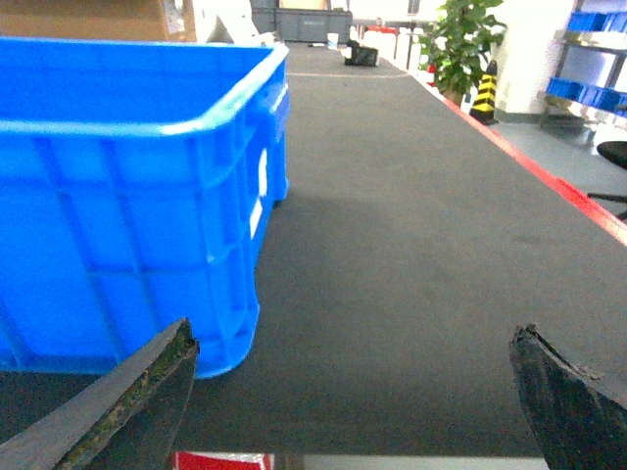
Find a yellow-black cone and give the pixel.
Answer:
(485, 92)

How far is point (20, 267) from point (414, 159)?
0.573 m

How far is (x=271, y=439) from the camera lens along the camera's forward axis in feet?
0.778

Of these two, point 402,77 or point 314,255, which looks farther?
point 402,77

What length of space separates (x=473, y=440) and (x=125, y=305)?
225 millimetres

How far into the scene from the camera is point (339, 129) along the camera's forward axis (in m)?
0.807

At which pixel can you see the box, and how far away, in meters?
(128,186), 0.180 meters

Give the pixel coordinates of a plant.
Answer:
(460,44)

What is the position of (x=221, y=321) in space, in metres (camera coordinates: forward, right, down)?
(0.239, -0.060, 0.048)

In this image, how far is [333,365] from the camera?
0.276 meters

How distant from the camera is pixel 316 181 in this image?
1.823ft

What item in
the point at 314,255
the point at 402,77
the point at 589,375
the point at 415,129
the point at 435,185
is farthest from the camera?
the point at 402,77

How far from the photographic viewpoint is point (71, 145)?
0.167m

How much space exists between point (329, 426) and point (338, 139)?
1.932ft

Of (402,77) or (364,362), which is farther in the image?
(402,77)

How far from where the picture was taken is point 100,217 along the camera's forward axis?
0.623 ft

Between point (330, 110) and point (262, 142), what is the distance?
0.725m

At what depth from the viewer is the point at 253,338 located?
29.1cm

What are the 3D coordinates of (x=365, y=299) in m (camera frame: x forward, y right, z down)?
(0.334, 0.038, 0.048)

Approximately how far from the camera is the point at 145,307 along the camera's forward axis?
0.223 meters
